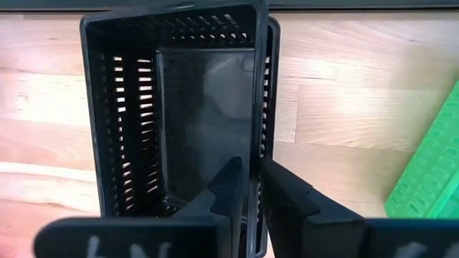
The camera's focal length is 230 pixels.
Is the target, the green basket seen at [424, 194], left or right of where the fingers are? right
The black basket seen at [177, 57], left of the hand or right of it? left
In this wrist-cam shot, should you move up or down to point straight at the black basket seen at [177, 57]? up
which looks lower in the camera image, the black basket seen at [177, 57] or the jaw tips the jaw tips
